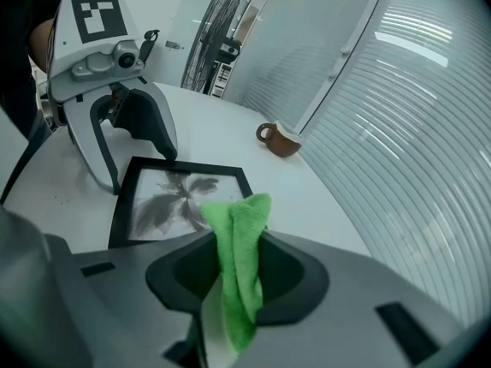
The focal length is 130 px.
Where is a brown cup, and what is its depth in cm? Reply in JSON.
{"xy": [280, 139], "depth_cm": 30.1}
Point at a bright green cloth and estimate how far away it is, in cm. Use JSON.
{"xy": [239, 252], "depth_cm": 8.0}
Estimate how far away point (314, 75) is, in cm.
39.2
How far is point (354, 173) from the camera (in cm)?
28.5
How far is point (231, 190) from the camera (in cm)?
16.6
